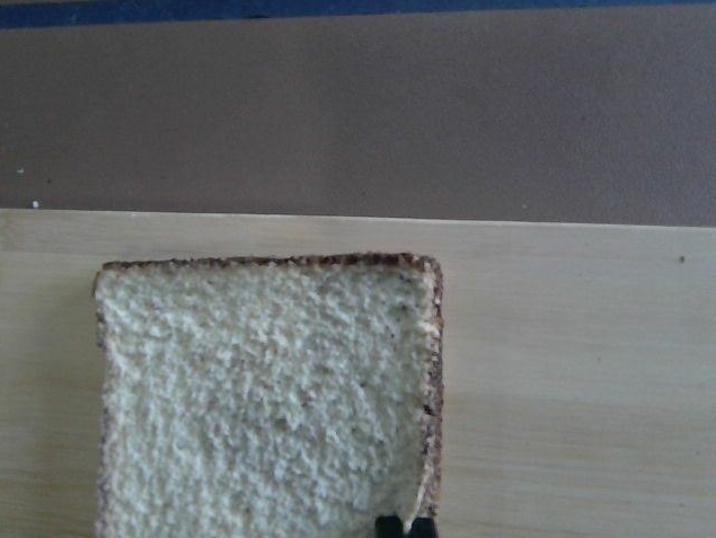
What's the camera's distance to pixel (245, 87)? Roughly 199 millimetres
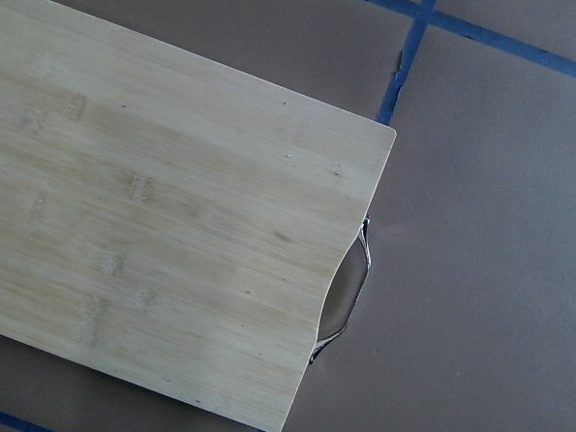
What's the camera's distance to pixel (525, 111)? Roughly 327 millimetres
